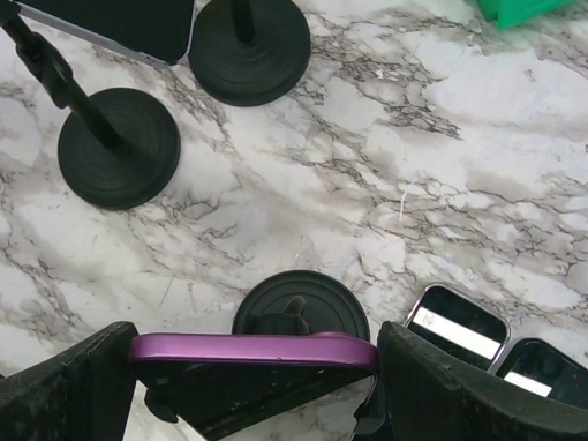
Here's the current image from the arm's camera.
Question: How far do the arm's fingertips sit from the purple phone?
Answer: 0.9 in

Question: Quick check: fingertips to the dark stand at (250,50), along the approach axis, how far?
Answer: 12.7 in

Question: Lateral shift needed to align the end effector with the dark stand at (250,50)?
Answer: 0.5 in left

